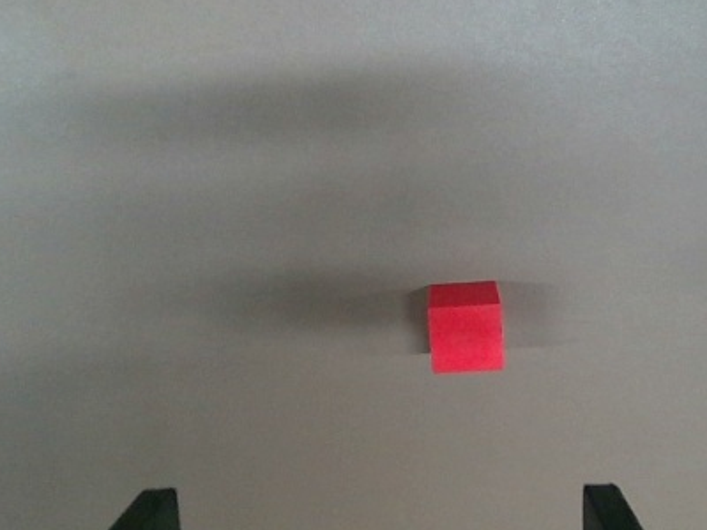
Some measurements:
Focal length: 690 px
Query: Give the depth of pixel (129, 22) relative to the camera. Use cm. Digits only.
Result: 33.7
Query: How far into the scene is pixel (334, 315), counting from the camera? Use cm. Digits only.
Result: 36.9
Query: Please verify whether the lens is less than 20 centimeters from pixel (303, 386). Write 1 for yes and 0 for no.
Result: 0
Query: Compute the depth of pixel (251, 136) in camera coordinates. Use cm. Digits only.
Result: 34.6
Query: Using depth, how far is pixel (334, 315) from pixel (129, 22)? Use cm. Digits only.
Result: 17.6
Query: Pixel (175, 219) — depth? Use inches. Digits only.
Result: 14.3
